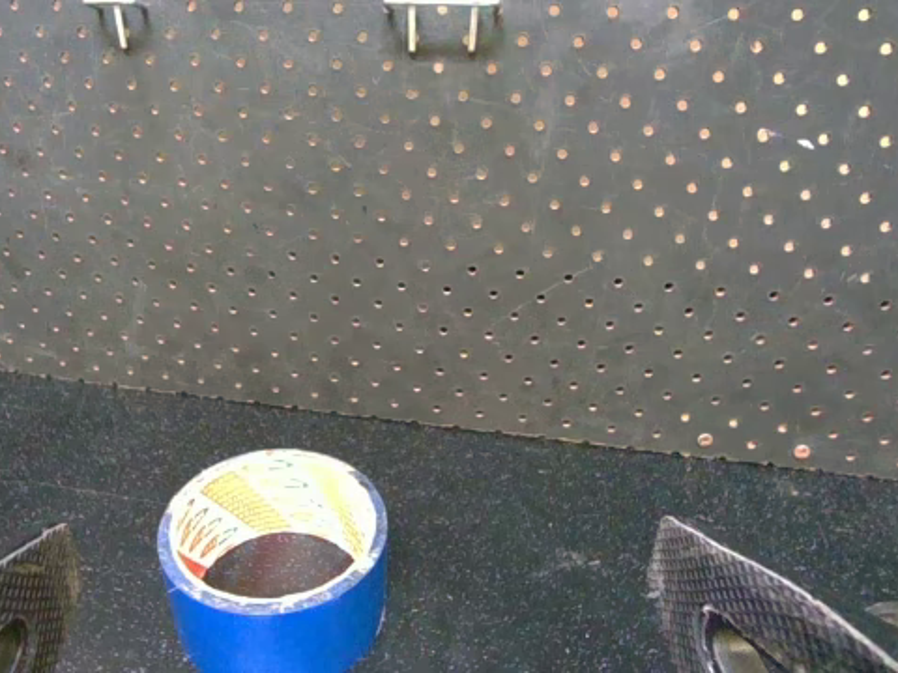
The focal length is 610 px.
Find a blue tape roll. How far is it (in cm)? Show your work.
Pixel: (304, 632)
Opposite edges: (161, 560), (384, 560)
Apparent span = 384 - 161 = 223 px
Physical span ≈ 8.6 cm
Depth = focal length · physical span / apparent span = 610 · 8.6 / 223 = 23.5 cm
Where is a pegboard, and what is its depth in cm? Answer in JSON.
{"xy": [595, 232], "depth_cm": 31.7}
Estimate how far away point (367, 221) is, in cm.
34.0
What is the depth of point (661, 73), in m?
0.28
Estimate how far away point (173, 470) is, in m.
0.35
